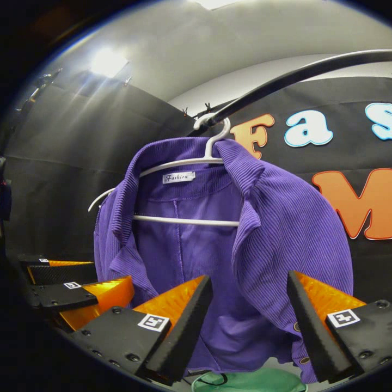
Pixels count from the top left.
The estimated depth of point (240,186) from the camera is 184 mm.
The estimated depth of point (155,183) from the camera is 281 mm.
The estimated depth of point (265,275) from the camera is 180 mm.
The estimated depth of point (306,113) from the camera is 724 mm.
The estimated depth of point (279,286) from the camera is 179 mm.
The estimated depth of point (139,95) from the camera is 851 mm.
